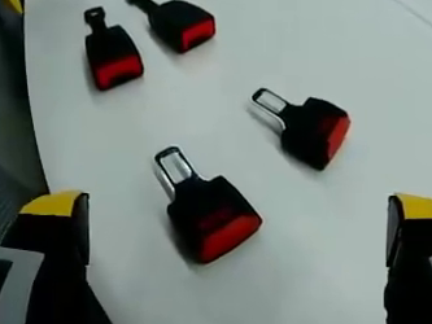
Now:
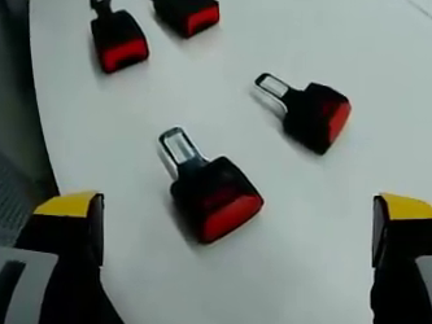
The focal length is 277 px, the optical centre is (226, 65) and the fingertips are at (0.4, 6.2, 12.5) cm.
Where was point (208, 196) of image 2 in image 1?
[205, 216]
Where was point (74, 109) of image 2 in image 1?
[69, 127]
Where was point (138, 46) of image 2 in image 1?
[132, 62]
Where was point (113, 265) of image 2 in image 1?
[109, 280]
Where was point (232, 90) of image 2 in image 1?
[230, 105]
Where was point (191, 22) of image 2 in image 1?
[186, 37]
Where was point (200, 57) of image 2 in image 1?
[196, 72]
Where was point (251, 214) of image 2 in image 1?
[249, 233]
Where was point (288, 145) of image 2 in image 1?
[287, 162]
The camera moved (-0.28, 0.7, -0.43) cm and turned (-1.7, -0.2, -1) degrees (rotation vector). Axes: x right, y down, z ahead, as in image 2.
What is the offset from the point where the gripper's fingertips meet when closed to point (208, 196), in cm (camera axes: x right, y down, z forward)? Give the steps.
Match in image 1: (205, 216)
Lens distortion: too large to triangulate
Depth ≈ 16.2 cm
Right of the camera ≈ -1.2 cm
Down from the camera ≈ 8.3 cm
From the fingertips = (right, down, depth) - fingertips = (-1.2, 8.3, 16.2) - (0.4, 6.2, 12.5) = (-1.6, 2.1, 3.7) cm
Between the fingers? no
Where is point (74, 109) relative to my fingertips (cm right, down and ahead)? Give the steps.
Match in image 1: (69, 127)
Lens distortion: too large to triangulate
Depth ≈ 23.0 cm
Right of the camera ≈ -14.3 cm
Down from the camera ≈ 4.1 cm
From the fingertips = (right, down, depth) - fingertips = (-14.3, 4.1, 23.0) - (0.4, 6.2, 12.5) = (-14.7, -2.1, 10.5) cm
Between the fingers? no
